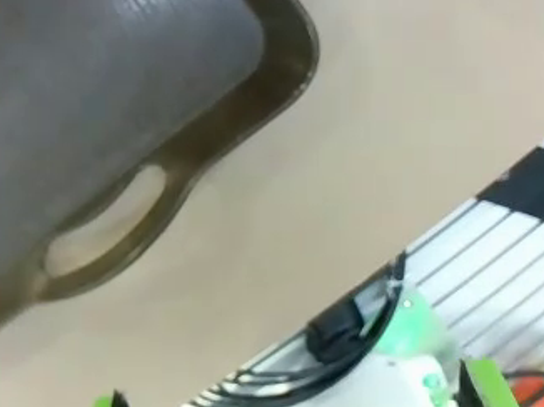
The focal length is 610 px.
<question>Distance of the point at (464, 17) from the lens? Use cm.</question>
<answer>Around 30 cm</answer>
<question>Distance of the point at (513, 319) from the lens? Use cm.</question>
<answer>Around 60 cm</answer>
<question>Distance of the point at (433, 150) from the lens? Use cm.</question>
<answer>Around 33 cm</answer>
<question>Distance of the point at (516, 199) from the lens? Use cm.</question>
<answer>Around 55 cm</answer>
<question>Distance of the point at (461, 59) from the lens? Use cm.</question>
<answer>Around 31 cm</answer>
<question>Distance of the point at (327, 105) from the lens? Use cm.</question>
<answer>Around 30 cm</answer>
